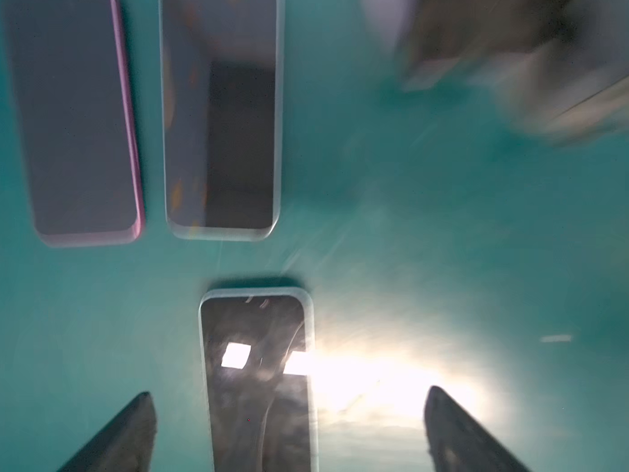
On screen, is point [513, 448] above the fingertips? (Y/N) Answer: N.
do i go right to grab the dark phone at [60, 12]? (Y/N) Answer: N
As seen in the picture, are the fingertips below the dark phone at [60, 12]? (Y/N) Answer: Y.
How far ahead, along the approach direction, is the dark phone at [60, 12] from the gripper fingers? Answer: Roughly 16.5 centimetres.
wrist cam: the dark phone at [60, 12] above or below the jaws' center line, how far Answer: Approximately 11.6 centimetres up.
